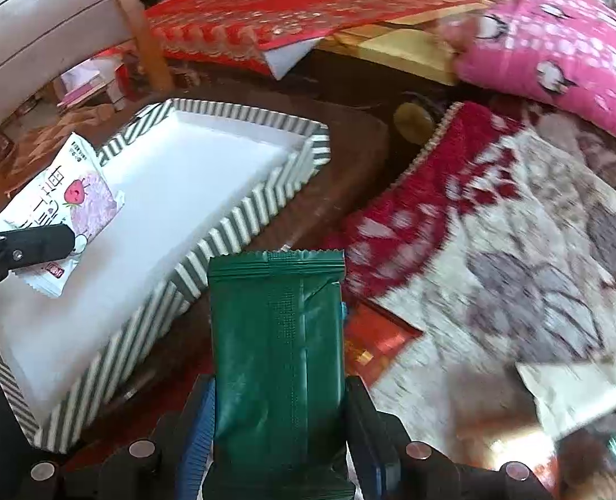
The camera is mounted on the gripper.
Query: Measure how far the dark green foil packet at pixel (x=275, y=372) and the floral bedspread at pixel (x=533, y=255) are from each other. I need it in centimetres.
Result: About 24.5 cm apart.
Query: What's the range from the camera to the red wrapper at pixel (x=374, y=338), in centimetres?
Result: The red wrapper at pixel (x=374, y=338) sits about 19.1 cm away.
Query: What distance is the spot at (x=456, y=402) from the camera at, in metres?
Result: 0.183 m, roughly.
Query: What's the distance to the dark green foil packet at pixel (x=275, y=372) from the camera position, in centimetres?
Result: I'd say 10.9 cm.
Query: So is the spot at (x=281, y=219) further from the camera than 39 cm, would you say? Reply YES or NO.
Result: NO
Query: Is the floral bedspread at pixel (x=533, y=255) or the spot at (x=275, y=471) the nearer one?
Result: Closer: the spot at (x=275, y=471)
